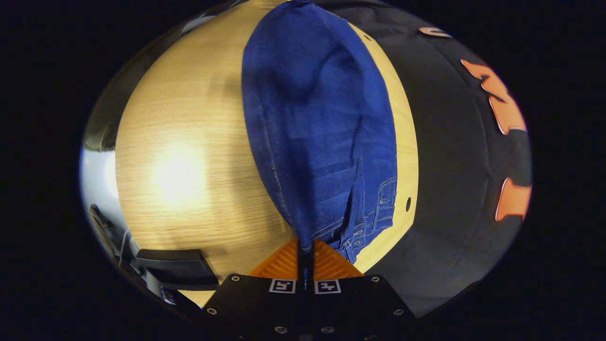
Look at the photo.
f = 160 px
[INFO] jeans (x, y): (x=316, y=132)
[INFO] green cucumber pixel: Green cucumber not found.
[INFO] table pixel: (x=189, y=189)
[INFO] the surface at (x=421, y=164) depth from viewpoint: 44.0cm.
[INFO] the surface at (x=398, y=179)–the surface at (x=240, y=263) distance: 35.4cm.
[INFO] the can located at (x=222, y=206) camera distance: Can not visible.
